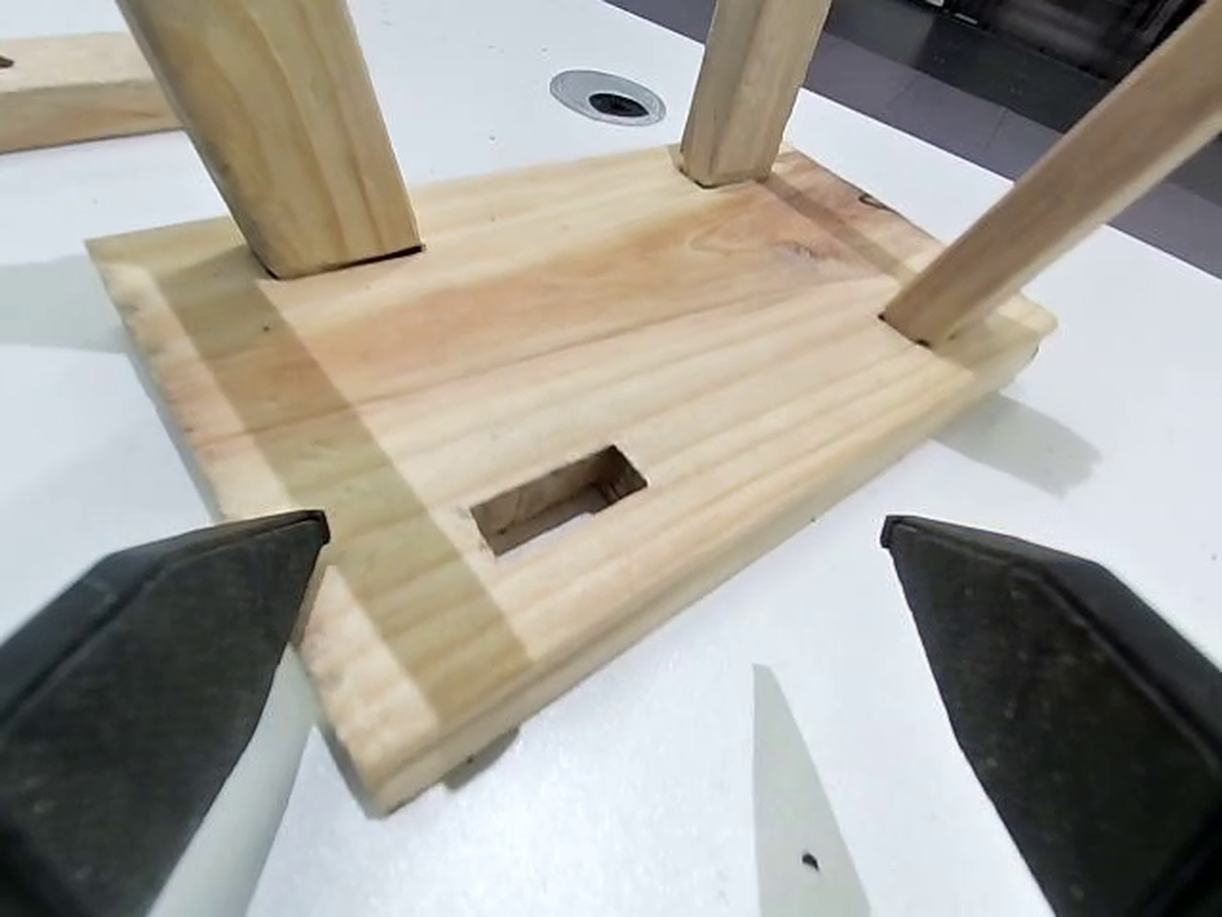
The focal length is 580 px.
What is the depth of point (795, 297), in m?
0.185
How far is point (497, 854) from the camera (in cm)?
10.4
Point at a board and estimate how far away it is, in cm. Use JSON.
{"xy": [621, 352], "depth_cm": 15.4}
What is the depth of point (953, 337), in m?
0.187
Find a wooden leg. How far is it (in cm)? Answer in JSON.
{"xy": [1159, 115], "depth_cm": 12.4}
